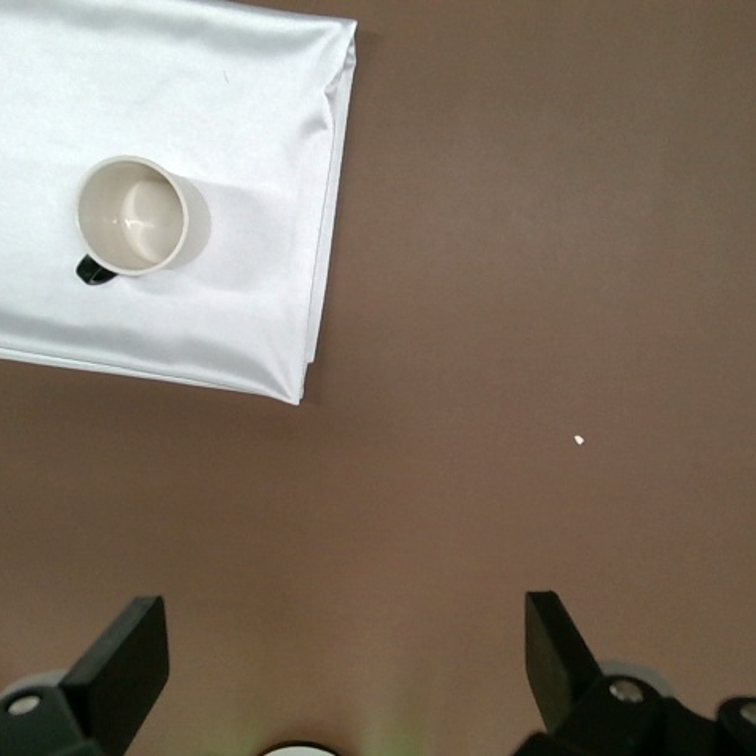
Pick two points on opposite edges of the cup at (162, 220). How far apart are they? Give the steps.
True size ≈ 11.3 cm
Endpoints: (77, 220), (210, 220)
Size in pixels = 210 - 77 = 133 px
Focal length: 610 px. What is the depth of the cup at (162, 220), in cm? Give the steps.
Distance = focal length · true size / size in pixels = 610 · 11.3 / 133 = 51.8 cm
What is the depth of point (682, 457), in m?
0.611
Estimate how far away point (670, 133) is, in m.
0.549
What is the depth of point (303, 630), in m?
0.659
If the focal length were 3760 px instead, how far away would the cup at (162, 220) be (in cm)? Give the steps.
Distance = focal length · true size / size in pixels = 3760 · 11.3 / 133 = 319.5 cm
